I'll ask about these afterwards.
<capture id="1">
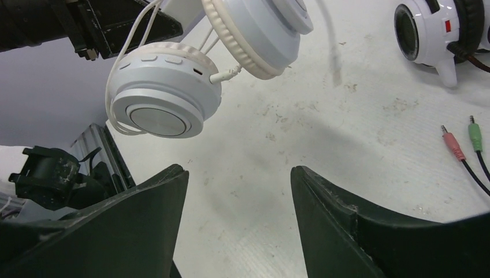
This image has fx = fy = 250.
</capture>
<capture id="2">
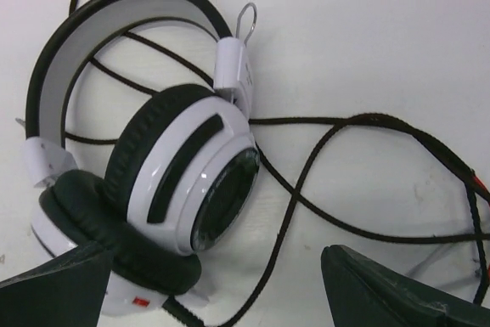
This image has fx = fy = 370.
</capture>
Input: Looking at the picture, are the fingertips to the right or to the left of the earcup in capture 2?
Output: right
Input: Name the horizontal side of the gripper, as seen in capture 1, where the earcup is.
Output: right
